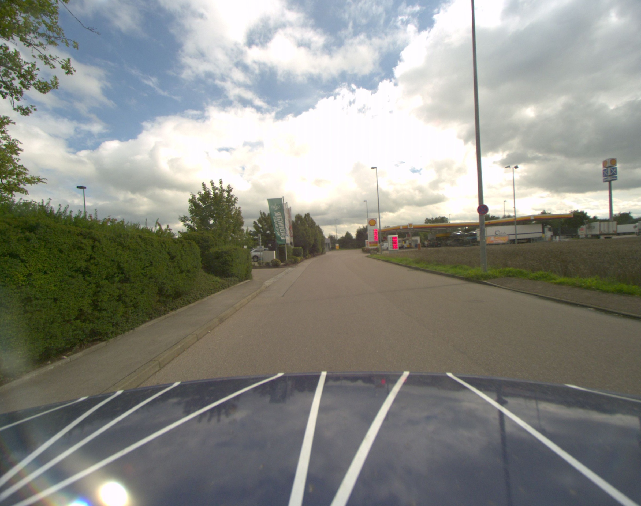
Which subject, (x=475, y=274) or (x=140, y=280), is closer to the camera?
(x=140, y=280)

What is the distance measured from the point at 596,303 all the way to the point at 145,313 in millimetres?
9751

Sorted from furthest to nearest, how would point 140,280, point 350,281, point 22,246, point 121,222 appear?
point 121,222, point 350,281, point 140,280, point 22,246

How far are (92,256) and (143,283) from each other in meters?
1.08

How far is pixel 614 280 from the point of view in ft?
20.3

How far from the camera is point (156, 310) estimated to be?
17.4 ft

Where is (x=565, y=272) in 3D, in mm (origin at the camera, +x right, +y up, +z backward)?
(7819, -619, -7656)

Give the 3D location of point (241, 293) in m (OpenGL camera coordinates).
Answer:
(-2.88, -1.46, -8.92)

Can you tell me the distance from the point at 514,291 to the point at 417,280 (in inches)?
158

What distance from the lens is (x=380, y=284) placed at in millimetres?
10368

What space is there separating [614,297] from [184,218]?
23.9 m

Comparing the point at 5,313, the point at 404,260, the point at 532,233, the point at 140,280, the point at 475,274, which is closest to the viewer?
the point at 5,313

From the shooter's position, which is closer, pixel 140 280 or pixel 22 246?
pixel 22 246

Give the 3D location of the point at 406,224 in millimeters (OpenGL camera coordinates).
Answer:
(20140, 6632, -56796)

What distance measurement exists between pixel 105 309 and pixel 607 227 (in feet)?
280

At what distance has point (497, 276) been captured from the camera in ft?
29.6

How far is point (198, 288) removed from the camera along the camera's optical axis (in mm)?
7435

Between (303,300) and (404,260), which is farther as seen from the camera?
(404,260)

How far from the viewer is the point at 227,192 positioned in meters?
21.2

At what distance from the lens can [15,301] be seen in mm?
2644

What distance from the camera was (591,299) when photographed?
5.82 metres

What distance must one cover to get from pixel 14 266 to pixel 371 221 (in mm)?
50104

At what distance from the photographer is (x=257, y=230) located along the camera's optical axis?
32376 millimetres
